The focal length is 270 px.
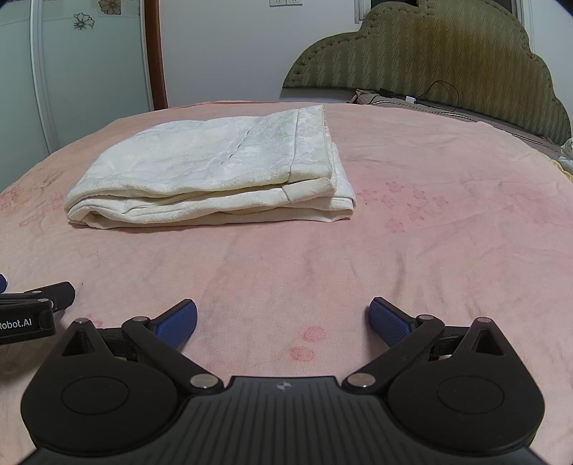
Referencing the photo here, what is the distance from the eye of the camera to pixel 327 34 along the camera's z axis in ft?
3.67

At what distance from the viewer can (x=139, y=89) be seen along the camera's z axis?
1.22 meters

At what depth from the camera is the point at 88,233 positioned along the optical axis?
0.20 m

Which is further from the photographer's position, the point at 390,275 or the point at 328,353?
the point at 390,275

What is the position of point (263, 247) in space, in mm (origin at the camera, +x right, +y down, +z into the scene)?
(-16, 3, 184)

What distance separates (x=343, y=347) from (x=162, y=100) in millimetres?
1797

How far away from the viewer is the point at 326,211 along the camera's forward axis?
20.6cm

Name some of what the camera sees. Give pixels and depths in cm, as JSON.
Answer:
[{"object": "padded olive headboard", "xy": [430, 54], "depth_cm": 103.4}]

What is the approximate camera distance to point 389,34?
1022 millimetres

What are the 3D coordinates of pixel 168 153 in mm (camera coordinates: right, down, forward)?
(-130, -98, 262)

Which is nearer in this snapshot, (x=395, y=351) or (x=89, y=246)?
(x=395, y=351)

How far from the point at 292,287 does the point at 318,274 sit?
19 mm

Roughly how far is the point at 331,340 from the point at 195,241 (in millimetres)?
120

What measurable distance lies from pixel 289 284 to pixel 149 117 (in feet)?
2.45

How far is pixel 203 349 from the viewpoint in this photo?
4.81 inches

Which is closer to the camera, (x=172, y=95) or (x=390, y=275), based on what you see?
(x=390, y=275)

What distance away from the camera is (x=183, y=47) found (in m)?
1.21

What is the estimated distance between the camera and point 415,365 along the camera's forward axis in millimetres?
64
